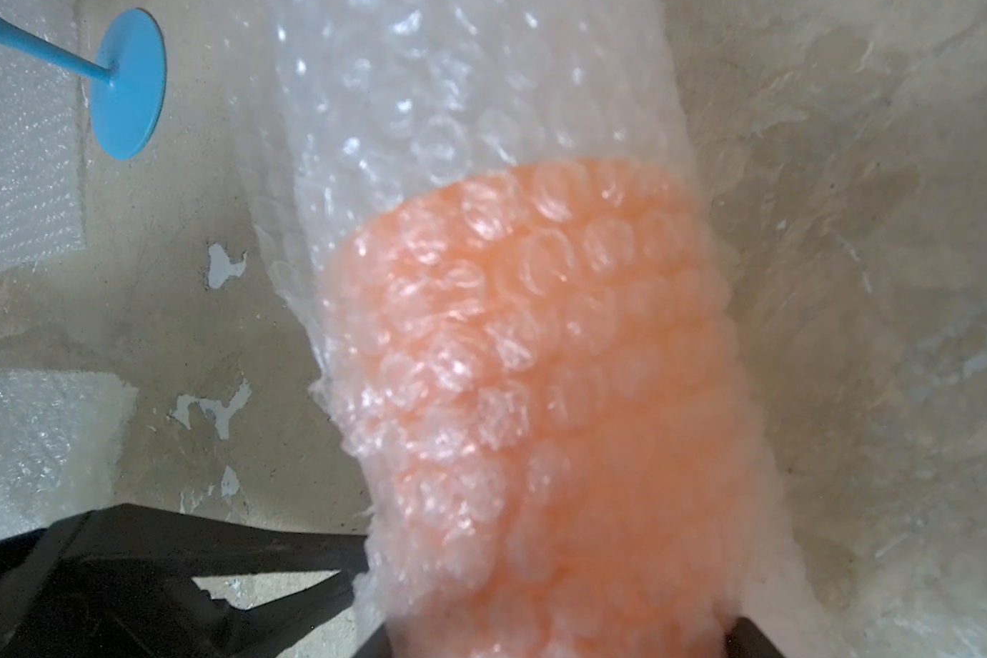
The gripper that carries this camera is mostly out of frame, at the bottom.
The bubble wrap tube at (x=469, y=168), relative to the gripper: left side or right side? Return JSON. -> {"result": "left"}
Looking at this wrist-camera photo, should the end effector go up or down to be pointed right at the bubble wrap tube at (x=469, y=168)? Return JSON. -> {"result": "up"}
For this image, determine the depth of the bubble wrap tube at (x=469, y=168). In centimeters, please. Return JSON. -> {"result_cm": 7.3}
